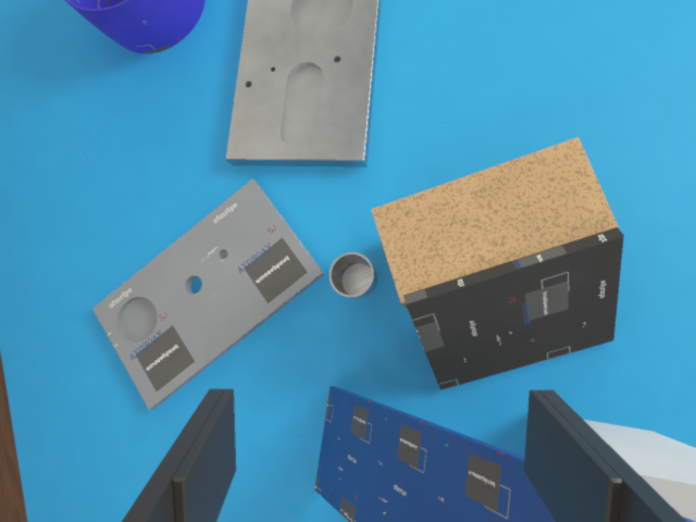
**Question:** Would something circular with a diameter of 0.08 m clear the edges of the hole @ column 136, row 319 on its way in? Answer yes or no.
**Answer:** No.

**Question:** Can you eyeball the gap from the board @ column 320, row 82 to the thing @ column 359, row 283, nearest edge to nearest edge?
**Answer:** ~0.07 m.

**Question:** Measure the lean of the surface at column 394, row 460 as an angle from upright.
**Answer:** ~38 degrees.

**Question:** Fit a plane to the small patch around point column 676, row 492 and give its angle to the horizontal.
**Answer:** ~0 degrees.

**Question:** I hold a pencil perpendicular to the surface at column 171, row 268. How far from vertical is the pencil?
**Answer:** ~0 degrees.

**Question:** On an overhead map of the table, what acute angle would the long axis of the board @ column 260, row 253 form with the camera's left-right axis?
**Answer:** ~37 degrees.

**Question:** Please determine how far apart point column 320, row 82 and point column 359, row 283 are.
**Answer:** ~0.16 m.

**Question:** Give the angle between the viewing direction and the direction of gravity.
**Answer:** ~16 degrees.

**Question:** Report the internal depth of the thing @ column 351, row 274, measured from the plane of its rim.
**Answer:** ~0.03 m.

